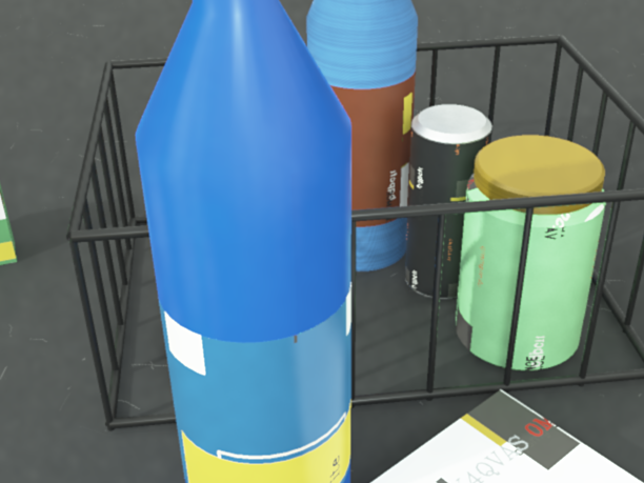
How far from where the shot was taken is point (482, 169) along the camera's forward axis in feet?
1.740

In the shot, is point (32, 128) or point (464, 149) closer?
point (464, 149)

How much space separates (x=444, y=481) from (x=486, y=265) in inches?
5.58

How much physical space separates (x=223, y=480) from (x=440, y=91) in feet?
2.043

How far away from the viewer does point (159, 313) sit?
0.638 meters

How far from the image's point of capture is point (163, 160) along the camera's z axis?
1.101ft

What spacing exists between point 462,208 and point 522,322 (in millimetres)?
110

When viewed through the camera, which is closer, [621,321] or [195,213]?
[195,213]

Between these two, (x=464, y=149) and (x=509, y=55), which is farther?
(x=509, y=55)

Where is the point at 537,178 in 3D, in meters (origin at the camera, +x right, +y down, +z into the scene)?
(0.126, -0.037, 0.521)

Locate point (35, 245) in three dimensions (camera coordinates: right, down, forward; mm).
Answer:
(-230, 3, 713)

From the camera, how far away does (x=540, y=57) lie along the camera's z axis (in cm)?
102.6

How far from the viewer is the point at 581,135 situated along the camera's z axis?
2.825 ft

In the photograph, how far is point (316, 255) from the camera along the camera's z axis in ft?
1.177

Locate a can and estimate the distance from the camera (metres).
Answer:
(437, 182), 0.590 metres

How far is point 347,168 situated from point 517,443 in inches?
8.32

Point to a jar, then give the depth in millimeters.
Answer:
(547, 255), 524 millimeters

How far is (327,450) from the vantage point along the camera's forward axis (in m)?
0.425

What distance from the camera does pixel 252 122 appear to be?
12.81 inches
